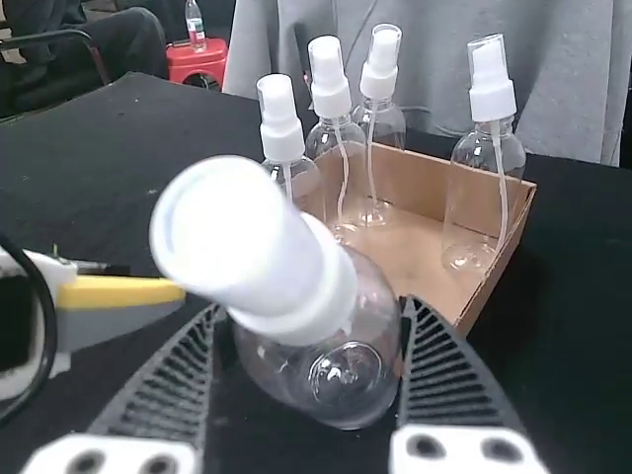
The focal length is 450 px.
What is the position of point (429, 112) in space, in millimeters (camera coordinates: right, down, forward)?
(166, -168, 625)

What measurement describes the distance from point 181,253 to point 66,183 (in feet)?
1.415

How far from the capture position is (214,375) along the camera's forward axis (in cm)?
10.2

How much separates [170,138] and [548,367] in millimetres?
422

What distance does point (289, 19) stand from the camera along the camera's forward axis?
64.6 cm

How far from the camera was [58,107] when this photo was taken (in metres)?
0.600

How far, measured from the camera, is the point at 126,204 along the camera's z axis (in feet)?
1.328

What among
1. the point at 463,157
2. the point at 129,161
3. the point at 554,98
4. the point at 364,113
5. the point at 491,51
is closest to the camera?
the point at 491,51

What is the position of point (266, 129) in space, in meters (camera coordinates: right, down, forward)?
(-0.023, -0.054, 0.236)

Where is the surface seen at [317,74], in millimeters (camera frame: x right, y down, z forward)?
(4, -92, 260)

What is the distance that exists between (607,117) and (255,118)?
1.406ft

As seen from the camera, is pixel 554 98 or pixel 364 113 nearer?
pixel 364 113

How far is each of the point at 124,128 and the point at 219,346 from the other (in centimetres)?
48.5

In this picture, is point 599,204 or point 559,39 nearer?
point 599,204

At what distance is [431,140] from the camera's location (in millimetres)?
459

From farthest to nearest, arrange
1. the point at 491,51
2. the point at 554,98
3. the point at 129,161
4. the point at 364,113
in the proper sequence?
the point at 554,98, the point at 129,161, the point at 364,113, the point at 491,51

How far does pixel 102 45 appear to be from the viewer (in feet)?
4.073

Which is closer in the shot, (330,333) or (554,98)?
(330,333)

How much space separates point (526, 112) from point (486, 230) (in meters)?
0.362

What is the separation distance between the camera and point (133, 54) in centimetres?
127.8

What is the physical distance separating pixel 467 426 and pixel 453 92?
1.887 ft

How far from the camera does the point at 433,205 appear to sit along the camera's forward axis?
352 millimetres

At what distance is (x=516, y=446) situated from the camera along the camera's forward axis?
0.077 metres
